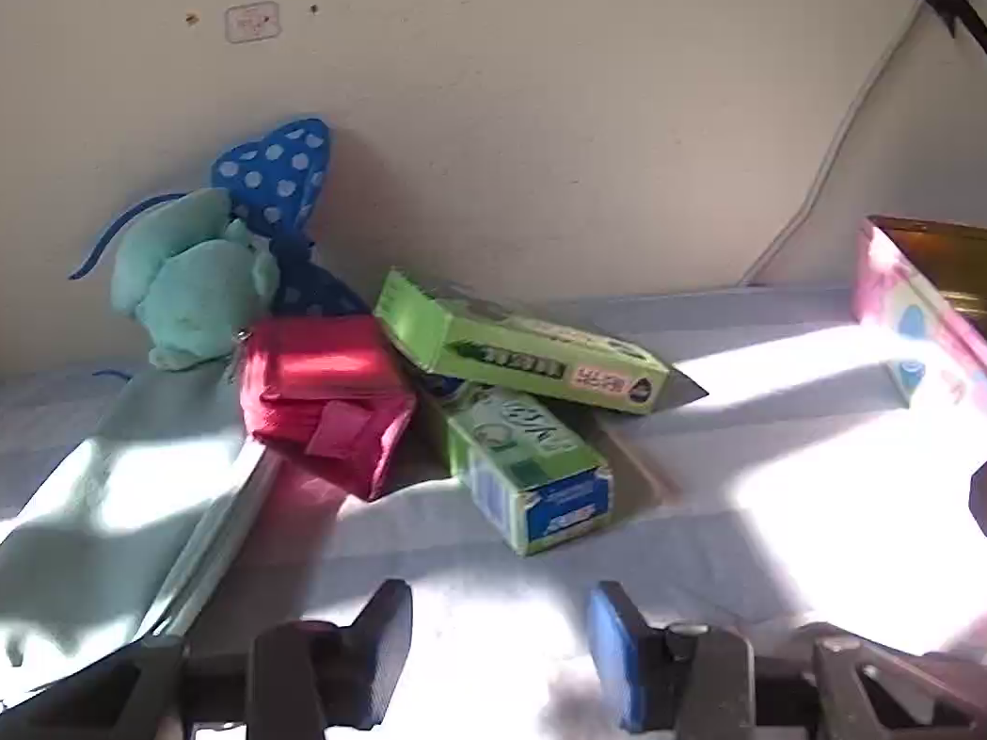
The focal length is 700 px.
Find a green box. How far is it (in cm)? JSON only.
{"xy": [462, 335], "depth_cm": 28.7}
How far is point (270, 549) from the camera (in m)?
0.279
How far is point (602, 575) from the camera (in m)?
0.257
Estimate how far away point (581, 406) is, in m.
0.356
